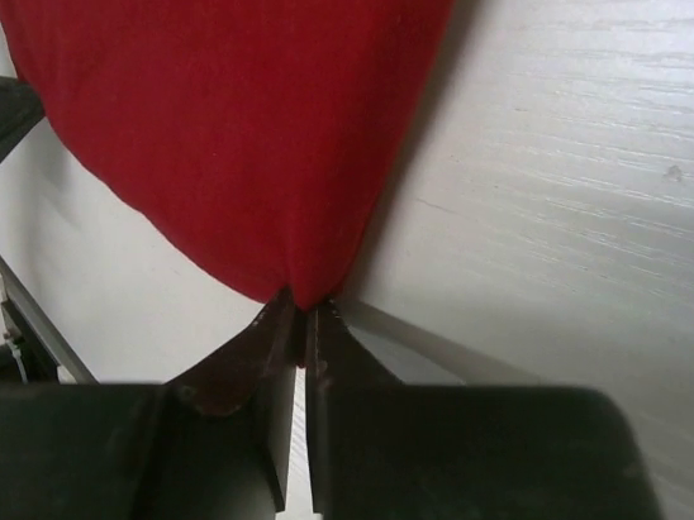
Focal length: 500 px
depth check: the spot at <641, 396> vs the spot at <452, 253>, which is farther The spot at <452, 253>.
How far from the spot at <668, 60> is the spot at <171, 480>? 3.5 inches.
Need depth of the spot at <512, 9> from the camera. 3.6 inches.
Which is nearest the camera out of the spot at <668, 60> and the spot at <319, 92>? The spot at <668, 60>.
